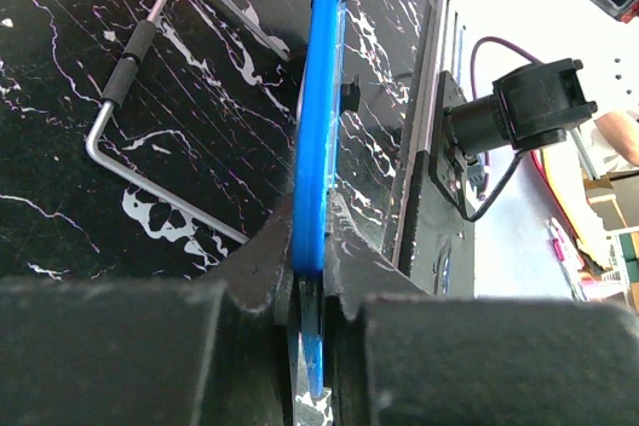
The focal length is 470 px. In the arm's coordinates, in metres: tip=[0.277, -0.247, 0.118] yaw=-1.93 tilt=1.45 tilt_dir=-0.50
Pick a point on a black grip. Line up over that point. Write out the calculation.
Black grip: pixel (125, 70)
Where the gripper would land: (123, 267)
Offset right in the picture ≈ -0.023 m
Offset up in the picture ≈ 0.096 m
Picture right, in the arm's axes = (cos(yaw), sin(yaw)) = (cos(-1.93), sin(-1.93)) = (-0.352, -0.936)
Picture up, in the arm's axes = (-sin(yaw), cos(yaw)) = (0.936, -0.352)
Move = offset right · picture right + offset up · picture up = -0.023 · (-0.352, -0.936) + 0.096 · (0.936, -0.352) = (0.098, -0.012) m
Target = tip + move = (0.277, -0.247) + (0.098, -0.012) = (0.375, -0.259) m
Length of the move = √(0.098² + (-0.012)²) = 0.099 m
Already lined up (within 0.02 m)? 0.099 ≥ 0.02, so no
